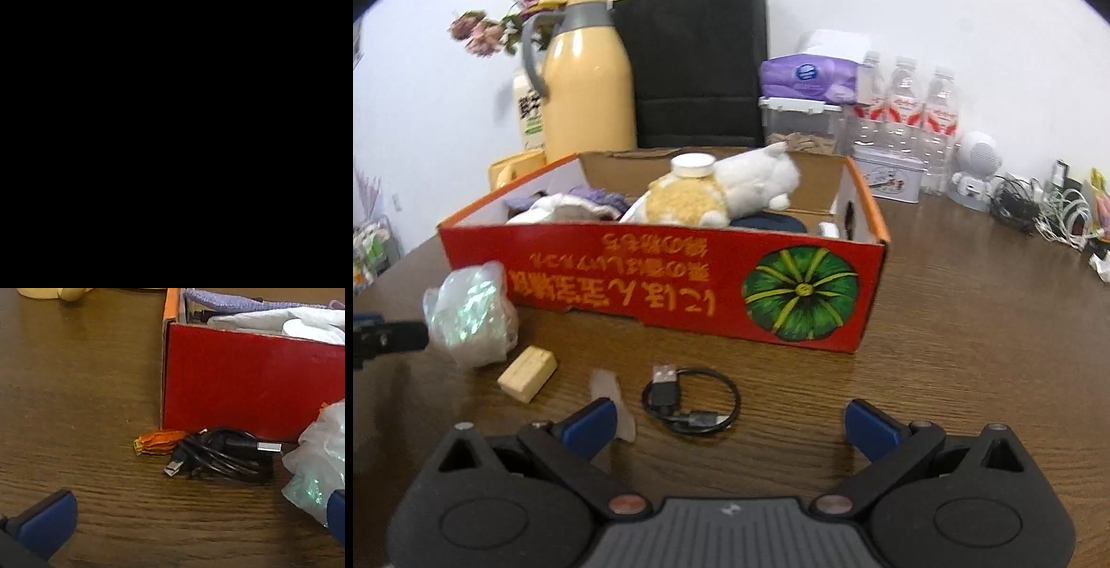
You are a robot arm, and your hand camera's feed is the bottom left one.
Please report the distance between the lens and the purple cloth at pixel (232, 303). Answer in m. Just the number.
0.256
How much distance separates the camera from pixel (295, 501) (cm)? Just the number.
15.9
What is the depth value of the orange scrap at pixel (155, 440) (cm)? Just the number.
21.2
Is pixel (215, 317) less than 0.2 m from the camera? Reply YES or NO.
NO.
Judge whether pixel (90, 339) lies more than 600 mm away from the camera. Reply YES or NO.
NO.
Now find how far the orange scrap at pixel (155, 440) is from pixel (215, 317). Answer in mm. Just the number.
108
